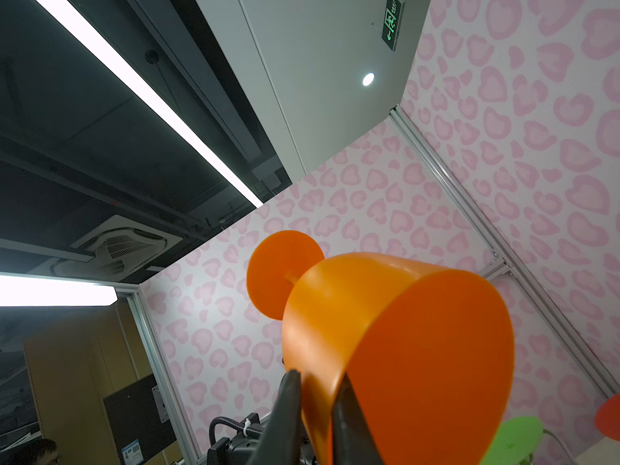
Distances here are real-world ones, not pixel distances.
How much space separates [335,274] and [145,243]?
10.224 feet

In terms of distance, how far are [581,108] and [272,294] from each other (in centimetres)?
56.1

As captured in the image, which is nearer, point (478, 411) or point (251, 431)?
point (478, 411)

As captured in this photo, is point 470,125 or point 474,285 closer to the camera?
point 474,285

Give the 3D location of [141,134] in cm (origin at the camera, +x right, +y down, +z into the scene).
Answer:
(-163.3, -89.2, 264.6)

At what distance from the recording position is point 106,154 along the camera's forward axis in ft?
8.597

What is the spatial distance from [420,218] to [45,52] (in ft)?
8.390

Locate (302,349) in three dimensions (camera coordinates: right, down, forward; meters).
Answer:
(-0.003, 0.040, 0.099)

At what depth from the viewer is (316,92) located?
88.88 inches

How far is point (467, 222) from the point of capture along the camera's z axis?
802mm

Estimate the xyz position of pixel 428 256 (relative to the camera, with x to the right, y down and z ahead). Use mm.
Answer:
(354, 67, 807)

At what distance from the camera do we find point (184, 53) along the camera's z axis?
197.1 centimetres

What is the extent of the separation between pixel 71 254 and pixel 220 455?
8.533 ft

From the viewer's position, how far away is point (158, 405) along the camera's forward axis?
88.9cm

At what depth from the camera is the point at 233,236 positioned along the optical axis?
35.96 inches

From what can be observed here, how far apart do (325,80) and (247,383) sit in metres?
2.116

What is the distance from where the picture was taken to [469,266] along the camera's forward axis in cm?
78.0

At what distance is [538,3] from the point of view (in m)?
0.412

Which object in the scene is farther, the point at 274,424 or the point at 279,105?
the point at 279,105

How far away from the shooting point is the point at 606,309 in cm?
56.6

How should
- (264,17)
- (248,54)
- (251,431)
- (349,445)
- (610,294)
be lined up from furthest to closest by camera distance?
(248,54) → (264,17) → (610,294) → (251,431) → (349,445)

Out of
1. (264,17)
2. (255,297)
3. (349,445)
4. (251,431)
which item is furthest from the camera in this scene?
(264,17)

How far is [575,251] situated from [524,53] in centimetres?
39.2
